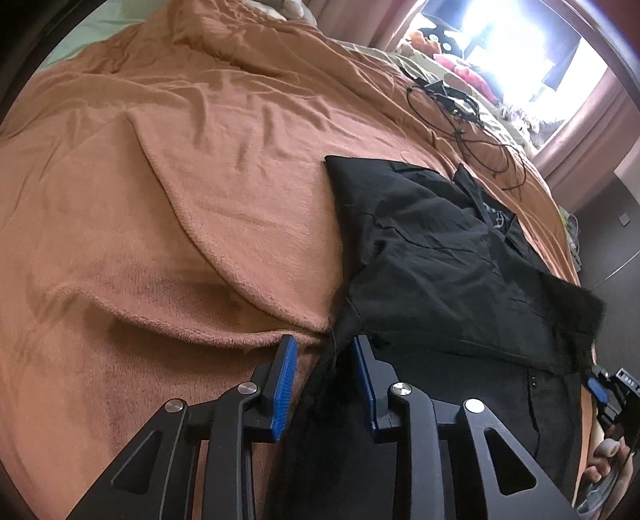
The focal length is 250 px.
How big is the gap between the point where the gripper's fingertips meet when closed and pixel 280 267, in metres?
0.05

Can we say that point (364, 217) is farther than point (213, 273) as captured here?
Yes

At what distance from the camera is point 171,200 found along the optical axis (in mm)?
136

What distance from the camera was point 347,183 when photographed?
20.2cm

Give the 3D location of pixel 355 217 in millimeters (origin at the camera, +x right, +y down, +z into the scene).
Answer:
(24, -44, 173)

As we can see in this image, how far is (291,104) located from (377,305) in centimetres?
31.3

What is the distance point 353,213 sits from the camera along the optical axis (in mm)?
176

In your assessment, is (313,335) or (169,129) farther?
(169,129)

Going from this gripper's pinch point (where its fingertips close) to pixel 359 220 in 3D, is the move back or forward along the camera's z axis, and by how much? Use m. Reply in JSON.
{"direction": "forward", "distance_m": 0.037}

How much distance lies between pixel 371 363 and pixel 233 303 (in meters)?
0.07

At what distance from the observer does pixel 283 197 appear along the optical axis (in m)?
0.19

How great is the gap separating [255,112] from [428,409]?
1.068 feet

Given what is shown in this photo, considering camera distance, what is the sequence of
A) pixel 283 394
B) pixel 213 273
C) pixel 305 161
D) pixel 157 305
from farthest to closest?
pixel 305 161
pixel 213 273
pixel 157 305
pixel 283 394

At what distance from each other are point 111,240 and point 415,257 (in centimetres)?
19.9

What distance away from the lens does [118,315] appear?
9.0cm

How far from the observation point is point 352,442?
0.314ft

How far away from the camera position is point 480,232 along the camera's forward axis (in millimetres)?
227

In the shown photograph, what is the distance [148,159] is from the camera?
15.2cm

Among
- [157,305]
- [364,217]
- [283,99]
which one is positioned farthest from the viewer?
[283,99]

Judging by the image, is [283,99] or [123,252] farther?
[283,99]

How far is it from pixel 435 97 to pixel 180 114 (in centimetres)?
53.7

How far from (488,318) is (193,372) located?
0.640 feet

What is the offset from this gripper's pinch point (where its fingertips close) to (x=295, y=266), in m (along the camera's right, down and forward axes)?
(-0.016, -0.042, 0.024)

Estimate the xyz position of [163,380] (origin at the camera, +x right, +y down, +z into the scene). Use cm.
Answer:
(-7.2, 4.7, 8.9)

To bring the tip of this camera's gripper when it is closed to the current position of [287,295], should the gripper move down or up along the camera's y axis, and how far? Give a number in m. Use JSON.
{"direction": "up", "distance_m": 0.025}

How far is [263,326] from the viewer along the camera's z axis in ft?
0.40

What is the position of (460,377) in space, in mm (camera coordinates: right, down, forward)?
(92, 66, 136)
